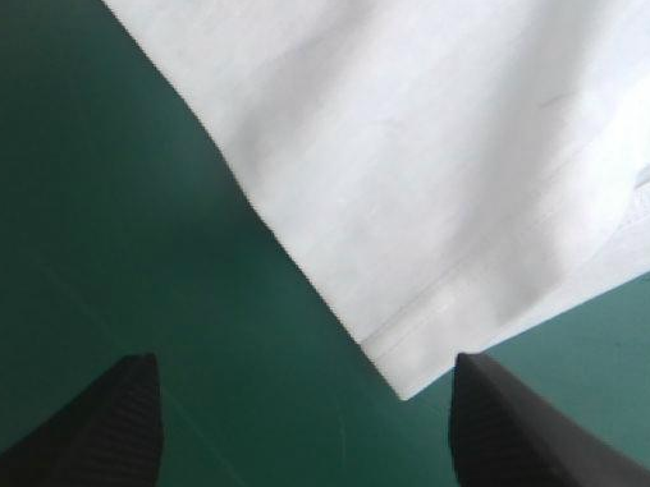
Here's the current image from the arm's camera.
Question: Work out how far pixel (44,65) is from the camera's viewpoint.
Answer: 17.4 cm

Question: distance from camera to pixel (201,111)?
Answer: 17.4 cm

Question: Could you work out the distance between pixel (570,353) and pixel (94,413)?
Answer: 14.7 cm

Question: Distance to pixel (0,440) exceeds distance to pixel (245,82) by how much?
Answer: 3.1 cm

